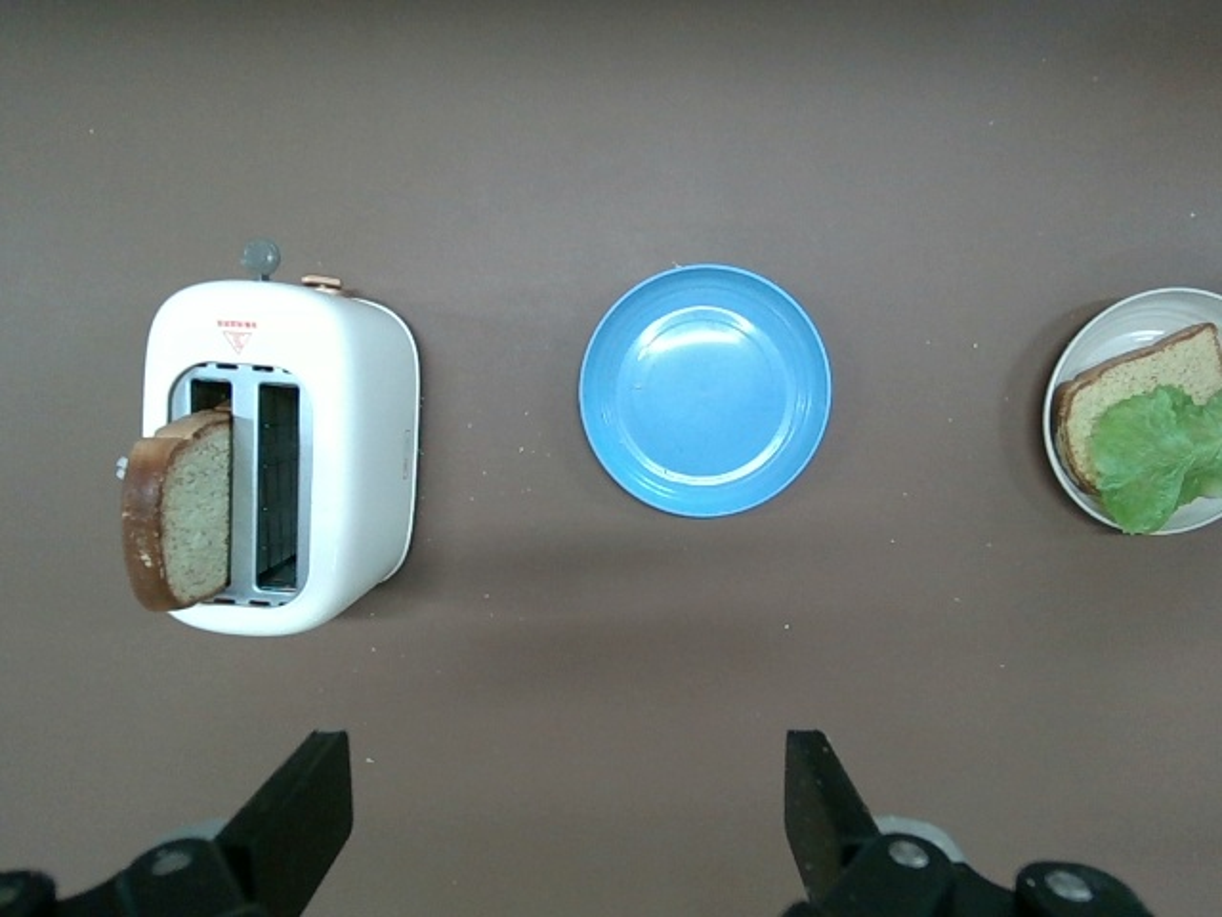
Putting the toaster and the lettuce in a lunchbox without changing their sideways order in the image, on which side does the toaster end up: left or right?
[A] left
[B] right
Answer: A
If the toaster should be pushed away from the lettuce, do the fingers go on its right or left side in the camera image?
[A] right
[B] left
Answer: A
